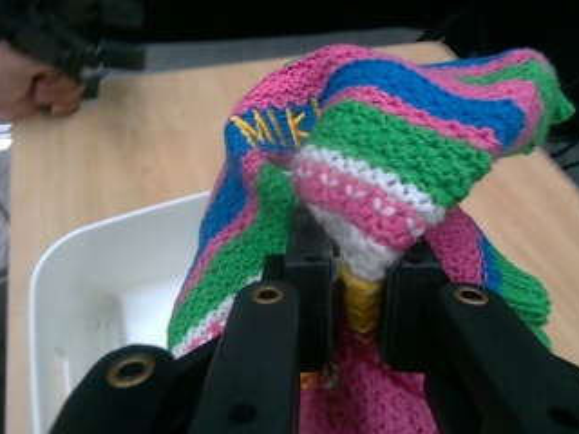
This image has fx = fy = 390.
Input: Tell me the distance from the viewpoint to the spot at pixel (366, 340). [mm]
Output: 90 mm
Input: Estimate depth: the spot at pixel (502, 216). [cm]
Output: 44.2 cm
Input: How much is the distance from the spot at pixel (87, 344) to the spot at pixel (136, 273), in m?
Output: 0.062 m
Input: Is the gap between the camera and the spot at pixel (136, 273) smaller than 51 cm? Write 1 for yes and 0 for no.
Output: 1
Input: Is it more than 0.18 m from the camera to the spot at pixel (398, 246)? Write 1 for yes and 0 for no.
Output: 0
